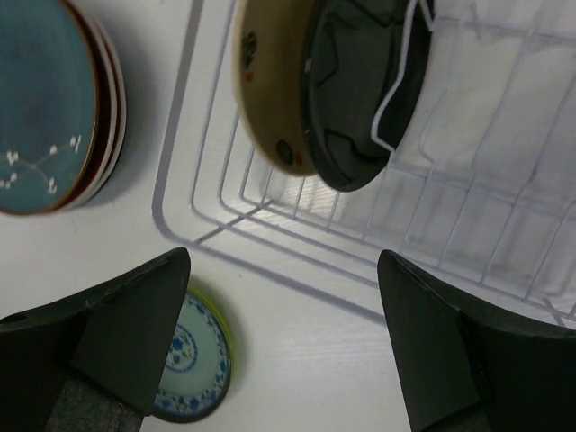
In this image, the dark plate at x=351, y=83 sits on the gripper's right.
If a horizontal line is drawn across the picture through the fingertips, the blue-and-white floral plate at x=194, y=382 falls below it.
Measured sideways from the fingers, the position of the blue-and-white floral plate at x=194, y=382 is 0.098 meters left.
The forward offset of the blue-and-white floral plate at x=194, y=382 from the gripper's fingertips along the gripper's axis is 0.016 meters.
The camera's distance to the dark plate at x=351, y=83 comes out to 0.199 meters.
